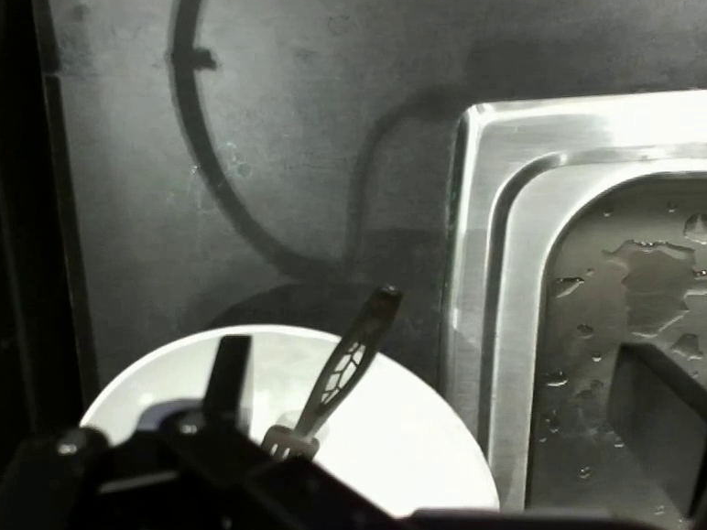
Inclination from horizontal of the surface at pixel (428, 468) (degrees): 39 degrees
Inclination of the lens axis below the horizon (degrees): 75 degrees
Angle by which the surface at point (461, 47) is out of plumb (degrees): 90 degrees
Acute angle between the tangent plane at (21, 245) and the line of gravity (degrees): 5 degrees
